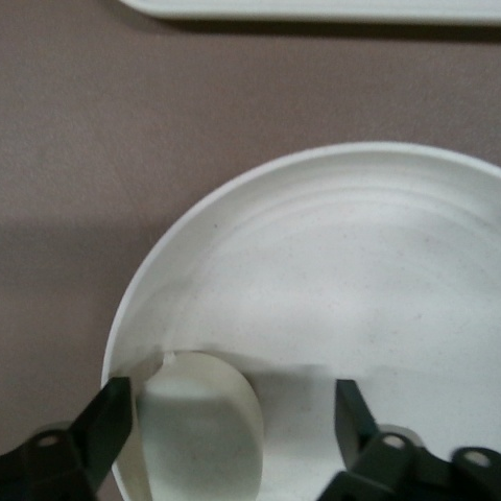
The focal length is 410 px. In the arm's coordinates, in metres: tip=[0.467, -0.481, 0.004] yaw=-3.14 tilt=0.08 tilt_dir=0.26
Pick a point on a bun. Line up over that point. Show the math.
Bun: at (197, 428)
Spot straight below the gripper: (232, 407)
Offset right in the image: about -0.009 m
Offset up in the image: about 0.005 m (measured in the arm's xy plane; from this camera angle, the point appears below the landing spot)
Image right, in the arm's axes = (cos(yaw), sin(yaw)) = (cos(-3.14), sin(-3.14)) = (-1.000, -0.002)
Image up, in the arm's axes = (-sin(yaw), cos(yaw)) = (0.002, -1.000)
Move = offset right * image right + offset up * image up = -0.009 * (-1.000, -0.002) + 0.005 * (0.002, -1.000) = (0.009, -0.005) m
Goal = tip + move = (0.467, -0.481) + (0.009, -0.005) = (0.476, -0.486) m
Length of the move = sqrt(0.009^2 + (-0.005)^2) = 0.010 m
Lined up before the move (within 0.02 m)? 0.010 < 0.02, so yes
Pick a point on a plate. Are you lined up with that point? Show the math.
Plate: at (390, 270)
Spot straight below the gripper: (232, 407)
Offset right in the image: about 0.063 m
Offset up in the image: about 0.056 m
Image right, in the arm's axes = (cos(yaw), sin(yaw)) = (cos(-3.14), sin(-3.14)) = (-1.000, -0.002)
Image up, in the arm's axes = (-sin(yaw), cos(yaw)) = (0.002, -1.000)
Move = offset right * image right + offset up * image up = 0.063 * (-1.000, -0.002) + 0.056 * (0.002, -1.000) = (-0.063, -0.056) m
Goal = tip + move = (0.467, -0.481) + (-0.063, -0.056) = (0.404, -0.537) m
Length of the move = sqrt((-0.063)^2 + (-0.056)^2) = 0.084 m
Lined up (within 0.02 m)? 0.084 >= 0.02, so no
